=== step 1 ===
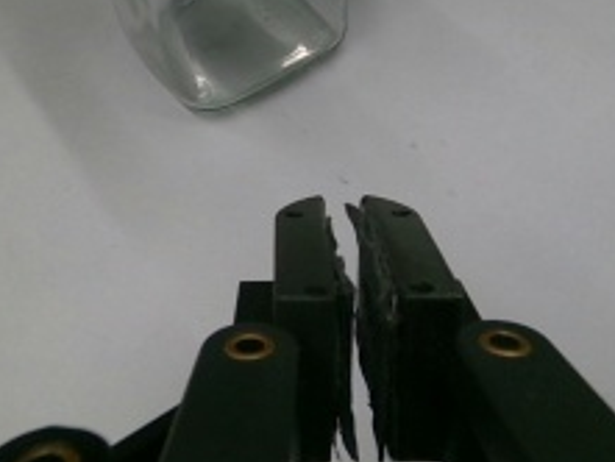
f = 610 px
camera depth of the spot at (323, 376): 7.3 cm.
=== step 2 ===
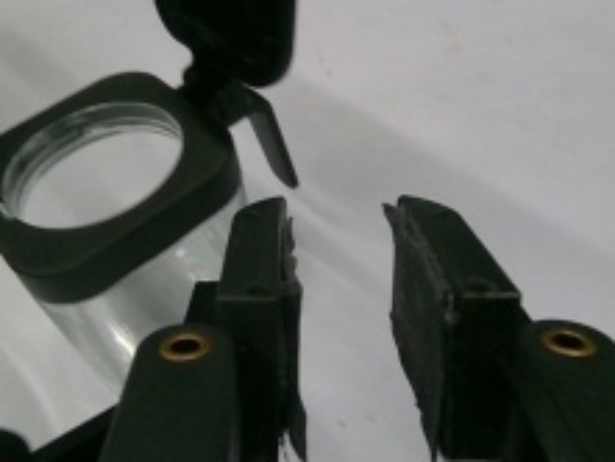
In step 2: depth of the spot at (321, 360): 22.0 cm.
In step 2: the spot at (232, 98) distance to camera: 19.3 cm.
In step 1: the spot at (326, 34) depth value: 21.8 cm.
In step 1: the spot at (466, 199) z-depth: 19.0 cm.
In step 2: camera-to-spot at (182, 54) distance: 36.4 cm.
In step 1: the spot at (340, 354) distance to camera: 7.6 cm.
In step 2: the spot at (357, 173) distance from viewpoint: 27.8 cm.
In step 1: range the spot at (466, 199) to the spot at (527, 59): 6.7 cm.
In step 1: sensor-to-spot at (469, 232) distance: 18.4 cm.
